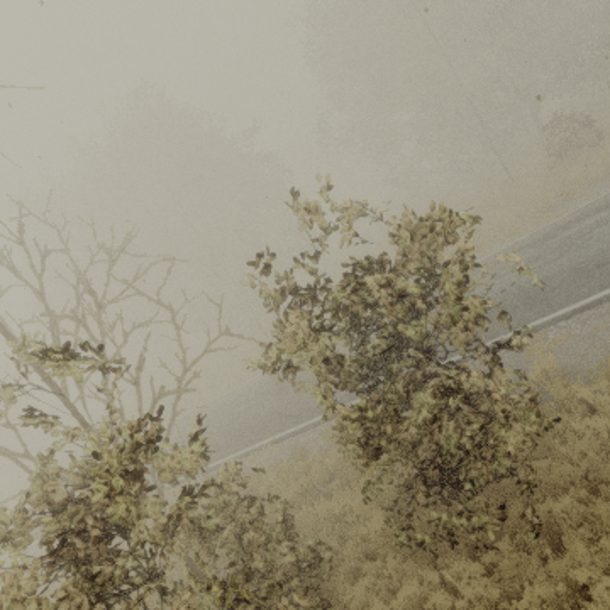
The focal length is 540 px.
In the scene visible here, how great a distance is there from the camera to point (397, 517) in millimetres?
9363

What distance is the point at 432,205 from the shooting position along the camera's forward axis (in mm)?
5789

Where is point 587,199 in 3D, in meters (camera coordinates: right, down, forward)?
(9.44, -3.41, 19.42)

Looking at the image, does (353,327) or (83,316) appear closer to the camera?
(353,327)

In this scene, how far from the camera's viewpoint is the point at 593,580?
20.1ft

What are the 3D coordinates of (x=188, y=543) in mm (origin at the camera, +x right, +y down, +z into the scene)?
(-1650, 3383, 7247)

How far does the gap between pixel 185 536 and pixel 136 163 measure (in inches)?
1256

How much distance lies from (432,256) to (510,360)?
22.1ft

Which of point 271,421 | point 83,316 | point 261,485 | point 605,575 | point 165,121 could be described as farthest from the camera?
point 165,121

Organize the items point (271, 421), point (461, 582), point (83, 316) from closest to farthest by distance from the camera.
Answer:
point (461, 582), point (83, 316), point (271, 421)

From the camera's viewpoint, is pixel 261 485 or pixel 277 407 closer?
pixel 261 485

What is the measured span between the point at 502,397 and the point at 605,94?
33.1 meters

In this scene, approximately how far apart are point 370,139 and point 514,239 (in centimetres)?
2376

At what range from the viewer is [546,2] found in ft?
101

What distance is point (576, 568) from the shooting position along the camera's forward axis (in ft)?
20.5

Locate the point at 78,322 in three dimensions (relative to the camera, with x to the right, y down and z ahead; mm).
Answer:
(-3901, 348, 9086)

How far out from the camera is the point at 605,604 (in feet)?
19.4

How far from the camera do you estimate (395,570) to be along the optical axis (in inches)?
320

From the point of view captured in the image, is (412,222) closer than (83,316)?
Yes

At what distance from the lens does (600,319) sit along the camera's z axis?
38.3 feet
